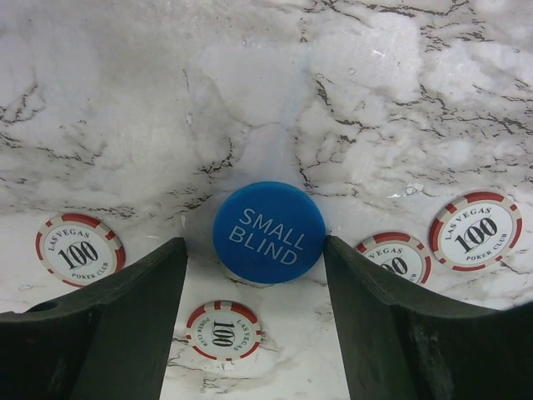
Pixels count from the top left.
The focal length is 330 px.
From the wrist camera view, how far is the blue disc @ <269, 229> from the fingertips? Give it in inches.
0.5 inches

